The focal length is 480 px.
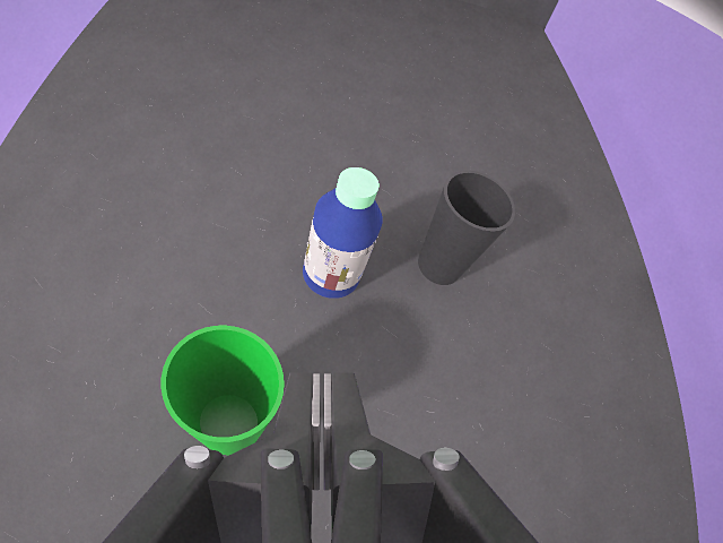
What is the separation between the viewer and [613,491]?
39.0 cm

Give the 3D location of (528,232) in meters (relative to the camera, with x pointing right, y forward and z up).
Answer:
(0.194, 0.538, 0.045)

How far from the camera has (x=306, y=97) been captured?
0.583 metres

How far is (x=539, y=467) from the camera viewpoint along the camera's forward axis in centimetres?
39.1

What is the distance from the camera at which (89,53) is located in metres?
0.561

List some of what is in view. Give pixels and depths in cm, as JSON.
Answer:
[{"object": "bottle", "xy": [342, 234], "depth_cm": 36.3}, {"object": "cup", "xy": [223, 387], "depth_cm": 35.4}]

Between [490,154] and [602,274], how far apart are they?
0.680ft

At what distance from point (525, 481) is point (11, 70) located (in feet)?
7.063

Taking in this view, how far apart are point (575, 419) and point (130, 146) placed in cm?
54.8

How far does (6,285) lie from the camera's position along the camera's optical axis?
0.368 metres

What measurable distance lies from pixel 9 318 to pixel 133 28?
48.3 centimetres

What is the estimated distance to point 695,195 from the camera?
1.963 meters

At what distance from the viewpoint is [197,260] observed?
1.407ft

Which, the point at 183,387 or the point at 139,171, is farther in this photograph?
the point at 139,171

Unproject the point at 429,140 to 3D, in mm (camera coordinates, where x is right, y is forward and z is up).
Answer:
(86, 585, 163)

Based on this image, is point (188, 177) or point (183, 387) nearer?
point (183, 387)

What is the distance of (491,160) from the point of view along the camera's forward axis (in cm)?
59.3
